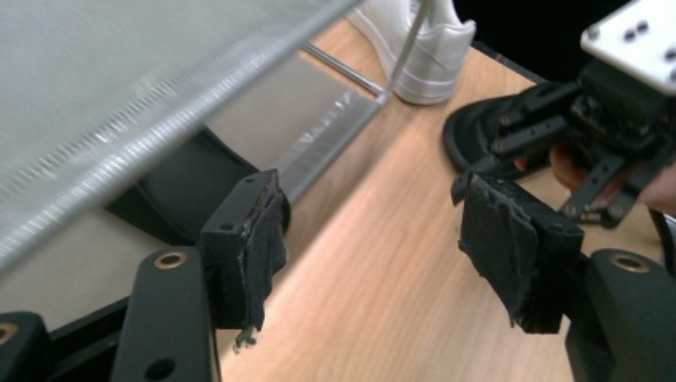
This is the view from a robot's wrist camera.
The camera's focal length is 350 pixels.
What's the depth to the slipper seen at (182, 187), in m?
Approx. 0.292 meters.
Determine whether the surface at (593, 190) is positioned farther from the camera than the surface at (29, 26). True or false?
True.
Estimate the camera's range to the surface at (260, 99). (in m)
Approx. 0.391 meters.
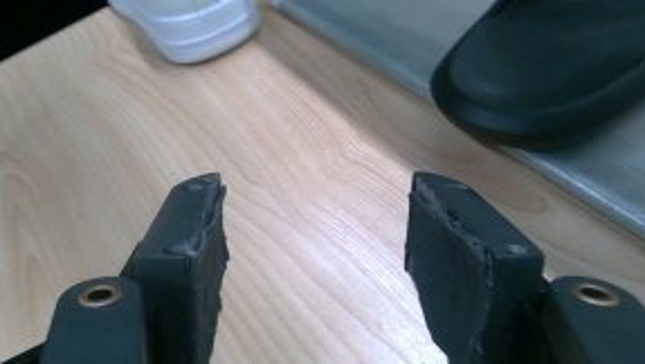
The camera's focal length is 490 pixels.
What's the depth to the slipper seen at (587, 19), in m?
Approx. 0.263 meters.
Determine whether the surface at (344, 129) is positioned farther from the camera than the surface at (560, 156). True or false?
True.
Estimate the camera's range to the surface at (544, 48). (in m)
Approx. 0.251 meters.
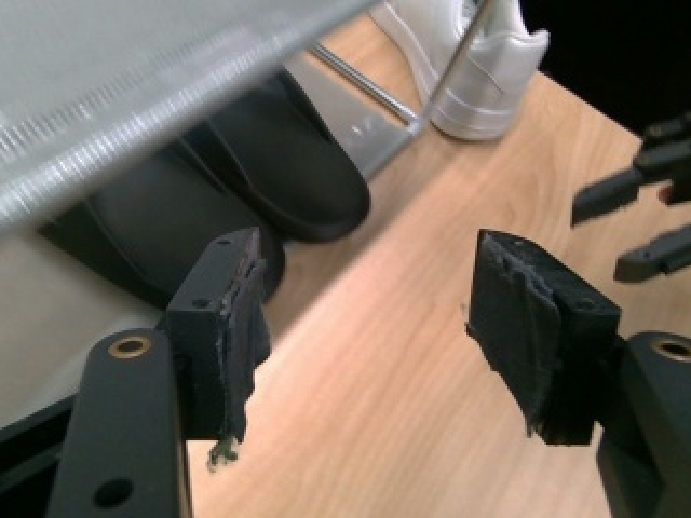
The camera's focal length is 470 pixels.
What's the depth to the rack shelf seen at (26, 130), in m?
Approx. 0.120 meters.
Determine whether the surface at (132, 244) is positioned farther from the camera than the surface at (22, 219). True or false?
True.
Estimate the camera's range to the surface at (597, 411). (in m)
Approx. 0.078 meters.
